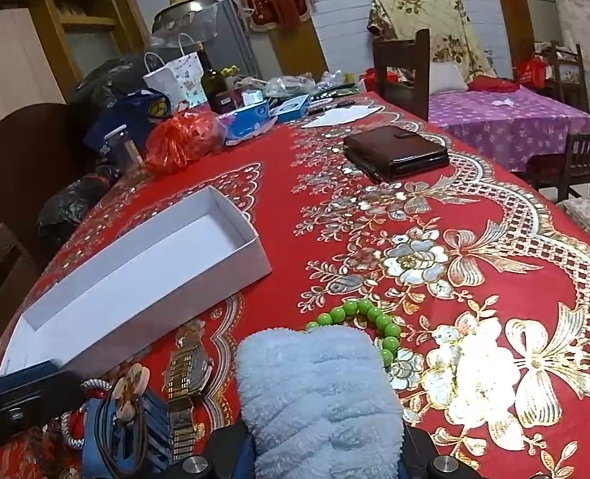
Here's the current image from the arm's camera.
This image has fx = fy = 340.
Tell me the distance between the camera and pixel (192, 226). Tell me briefly.
Answer: Roughly 423 mm.
Point to a white box, then give the depth in mm. Answer "absent" if you can't see it.
Answer: (136, 277), 359 mm
Give the pixel coordinates of the red floral tablecloth. Answer "absent" if you can't see it.
Answer: (500, 267)
Locate the purple-clothed side table with one point. Answer "absent" if you can't see it.
Answer: (511, 126)
depth of pixel (387, 365)
Tell me briefly.
Answer: Estimated at 162 mm.
